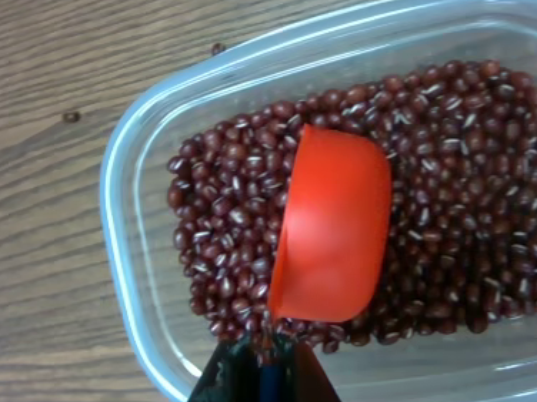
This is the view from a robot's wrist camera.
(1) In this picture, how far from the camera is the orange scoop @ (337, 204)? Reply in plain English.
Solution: Seen from the camera, the orange scoop @ (337, 204) lies at a depth of 13 centimetres.
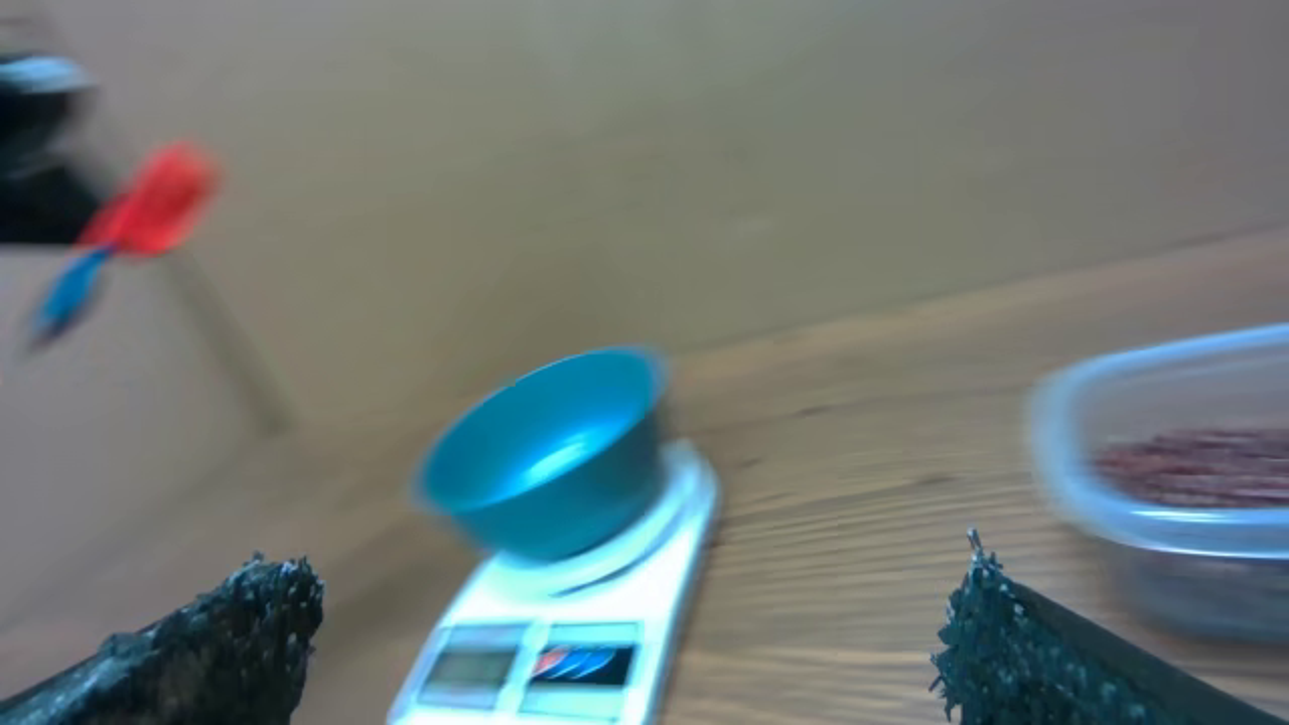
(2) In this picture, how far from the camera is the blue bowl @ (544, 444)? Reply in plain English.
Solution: Seen from the camera, the blue bowl @ (544, 444) lies at a depth of 49 centimetres.
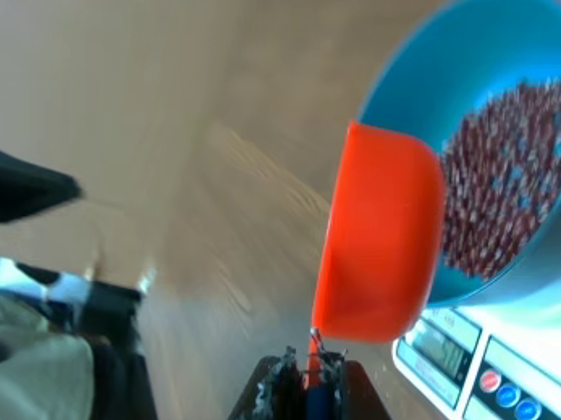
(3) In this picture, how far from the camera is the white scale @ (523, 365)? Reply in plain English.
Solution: Seen from the camera, the white scale @ (523, 365) lies at a depth of 28 centimetres.
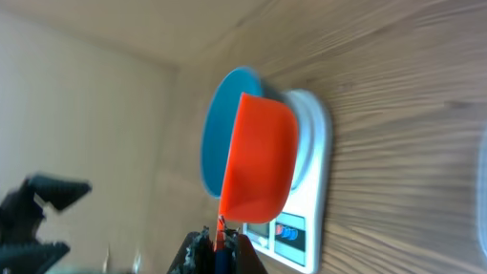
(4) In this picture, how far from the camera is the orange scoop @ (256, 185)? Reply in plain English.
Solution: Seen from the camera, the orange scoop @ (256, 185) lies at a depth of 13 centimetres.
